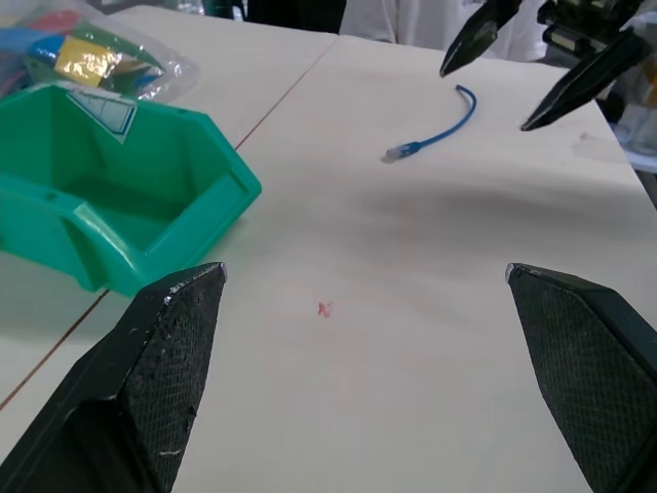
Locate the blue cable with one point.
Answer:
(454,129)

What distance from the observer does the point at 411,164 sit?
388 mm

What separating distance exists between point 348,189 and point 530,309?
0.873ft

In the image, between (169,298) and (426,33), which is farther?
(426,33)

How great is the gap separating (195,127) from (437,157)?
23.9cm

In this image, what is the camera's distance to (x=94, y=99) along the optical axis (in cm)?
28.4

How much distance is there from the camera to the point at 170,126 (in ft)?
0.893

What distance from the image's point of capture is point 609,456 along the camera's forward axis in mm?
65

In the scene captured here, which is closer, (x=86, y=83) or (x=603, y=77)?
(x=603, y=77)

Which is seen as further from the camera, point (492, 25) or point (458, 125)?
point (458, 125)

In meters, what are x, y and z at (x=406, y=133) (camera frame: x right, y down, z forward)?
(0.082, -0.122, 0.432)

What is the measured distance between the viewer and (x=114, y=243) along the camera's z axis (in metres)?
0.200

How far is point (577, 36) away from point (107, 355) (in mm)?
299

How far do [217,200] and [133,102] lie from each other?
0.309ft

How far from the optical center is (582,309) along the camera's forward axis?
7.2 centimetres

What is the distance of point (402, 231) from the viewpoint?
312 millimetres

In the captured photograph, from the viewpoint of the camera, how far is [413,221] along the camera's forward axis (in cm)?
32.2

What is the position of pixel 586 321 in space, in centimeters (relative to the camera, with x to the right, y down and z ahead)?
(4.6, 1.3, 7.1)
